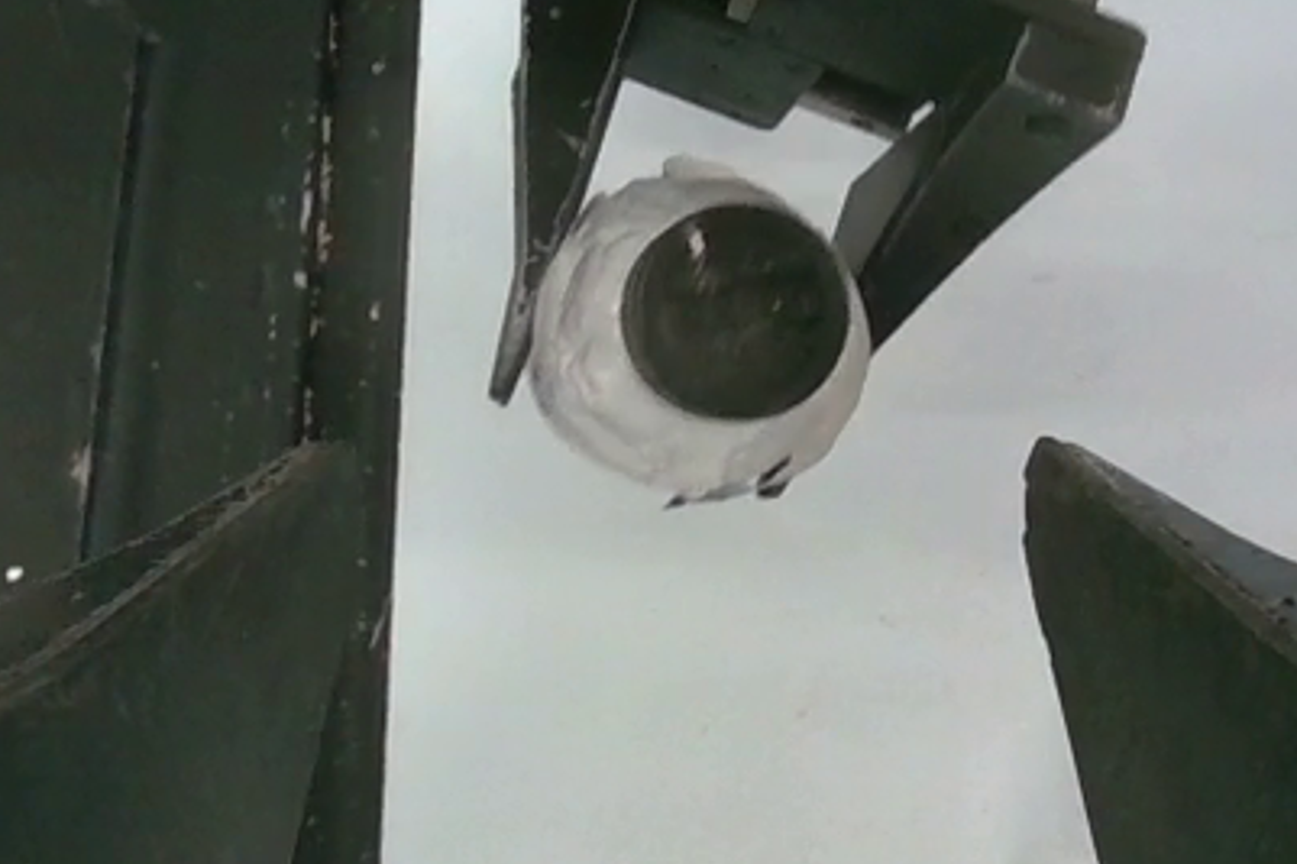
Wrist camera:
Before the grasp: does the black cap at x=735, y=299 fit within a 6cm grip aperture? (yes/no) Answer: Yes
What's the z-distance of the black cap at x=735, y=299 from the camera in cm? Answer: 16.8cm
